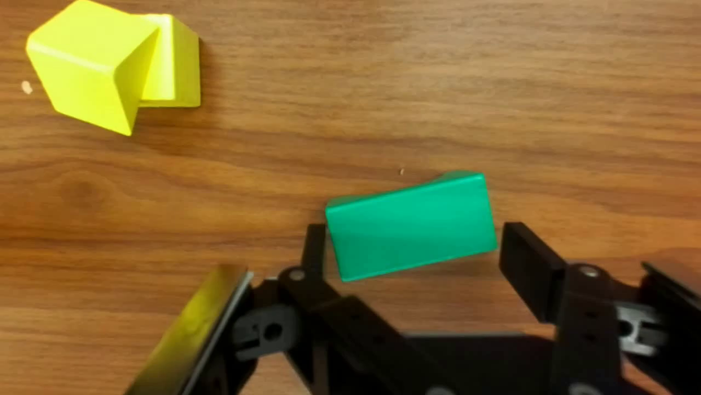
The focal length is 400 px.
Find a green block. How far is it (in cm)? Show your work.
Pixel: (414, 231)
Endpoints: (403, 188), (419, 266)
Apparent size = √((419 − 403)² + (266 − 188)²) = 80 px
Physical size ≈ 3.1 cm
Depth = focal length × physical size ÷ apparent size = 400 × 3.1 ÷ 80 = 15.5 cm
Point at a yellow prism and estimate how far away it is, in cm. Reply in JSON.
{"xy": [91, 66], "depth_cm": 13.2}
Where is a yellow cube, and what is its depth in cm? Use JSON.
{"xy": [183, 66], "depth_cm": 16.2}
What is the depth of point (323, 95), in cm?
18.0
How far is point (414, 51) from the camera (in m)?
0.178
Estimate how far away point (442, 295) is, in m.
0.188
